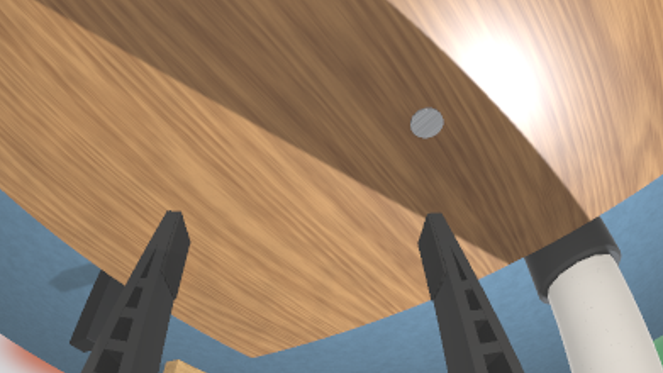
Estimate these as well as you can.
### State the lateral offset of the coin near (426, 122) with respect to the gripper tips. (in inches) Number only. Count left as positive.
-2.7

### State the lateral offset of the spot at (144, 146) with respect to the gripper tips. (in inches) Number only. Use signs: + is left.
4.1

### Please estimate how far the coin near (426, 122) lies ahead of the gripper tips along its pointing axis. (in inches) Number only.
3.8

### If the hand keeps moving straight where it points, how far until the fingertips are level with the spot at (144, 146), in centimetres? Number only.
10.6

